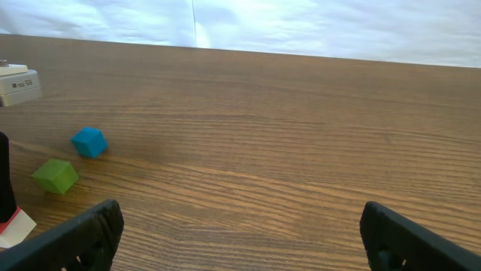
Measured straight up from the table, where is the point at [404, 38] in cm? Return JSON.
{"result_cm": 5.2}

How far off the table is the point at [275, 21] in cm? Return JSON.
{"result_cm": 6.9}

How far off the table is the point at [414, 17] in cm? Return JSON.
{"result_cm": 9.2}

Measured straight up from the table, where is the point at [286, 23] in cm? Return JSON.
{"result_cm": 6.7}

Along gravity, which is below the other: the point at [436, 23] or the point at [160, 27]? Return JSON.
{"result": "point at [160, 27]"}

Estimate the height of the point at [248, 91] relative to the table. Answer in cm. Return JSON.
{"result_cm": 0.0}

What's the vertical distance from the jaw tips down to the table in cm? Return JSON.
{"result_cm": 13.9}

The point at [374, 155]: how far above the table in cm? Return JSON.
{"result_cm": 0.0}

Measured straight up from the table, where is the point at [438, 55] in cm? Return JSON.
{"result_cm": 2.2}

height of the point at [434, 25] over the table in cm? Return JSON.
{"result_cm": 8.0}

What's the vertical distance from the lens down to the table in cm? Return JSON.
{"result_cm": 22.7}

